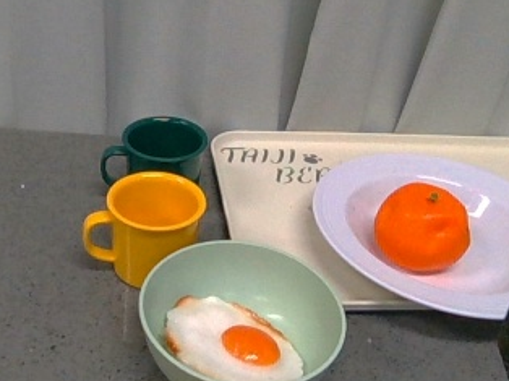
Q: What's the orange's width?
A: The span of the orange from edge to edge is 74 millimeters.
